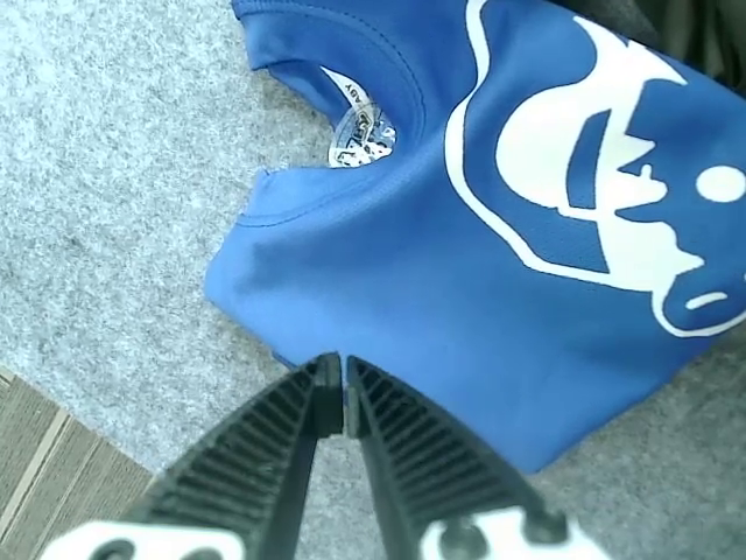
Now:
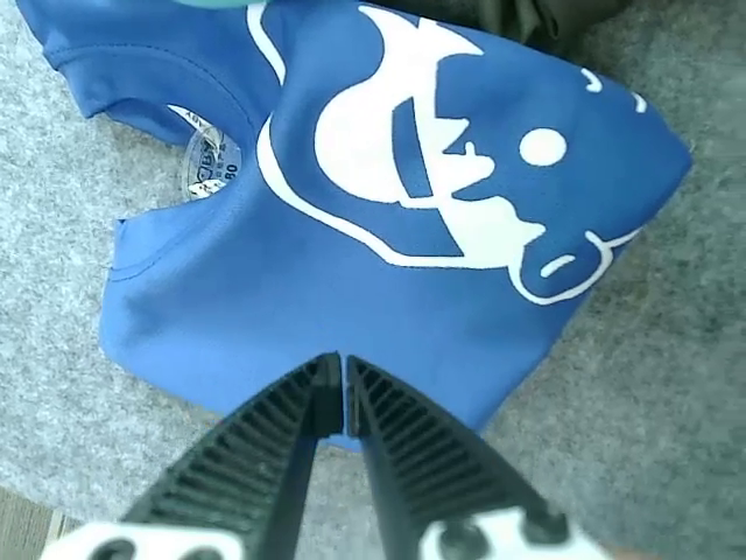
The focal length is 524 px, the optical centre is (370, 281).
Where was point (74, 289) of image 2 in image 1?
[185, 230]
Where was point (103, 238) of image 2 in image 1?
[227, 187]
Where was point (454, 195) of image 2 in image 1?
[617, 212]
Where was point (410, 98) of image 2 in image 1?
[608, 110]
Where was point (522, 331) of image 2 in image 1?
[645, 360]
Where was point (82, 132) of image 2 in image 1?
[234, 83]
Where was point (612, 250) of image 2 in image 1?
out of view
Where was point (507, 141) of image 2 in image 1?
[687, 171]
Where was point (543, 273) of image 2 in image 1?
[689, 305]
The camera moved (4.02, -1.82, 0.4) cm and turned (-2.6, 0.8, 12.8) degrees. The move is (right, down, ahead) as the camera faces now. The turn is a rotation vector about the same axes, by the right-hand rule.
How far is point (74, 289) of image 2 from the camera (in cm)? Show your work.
In image 1: (185, 230)
Lens distortion: small
With the camera's turn undone = (185, 230) rotated by (2.6, -0.8, -12.8) degrees = (167, 249)
Disparity in x = 167 - 74 = 93 px
Pixels from centre = 167 - 370 = -203 px
Depth = (focal length * move right - pixels from centre * move ahead) / disparity = (524 * 4.02 - (-203) * 0.4) / 93 = (2106.48 - (-81.2)) / 93 = 2187.68 / 93 = 23.5 cm
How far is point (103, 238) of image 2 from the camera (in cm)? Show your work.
In image 1: (227, 187)
Lens distortion: small
With the camera's turn undone = (227, 187) rotated by (2.6, -0.8, -12.8) degrees = (198, 197)
Disparity in x = 198 - 103 = 95 px
Pixels from centre = 198 - 370 = -172 px
Depth = (focal length * move right - pixels from centre * move ahead) / disparity = (524 * 4.02 - (-172) * 0.4) / 95 = (2106.48 - (-68.8)) / 95 = 2175.28 / 95 = 22.9 cm
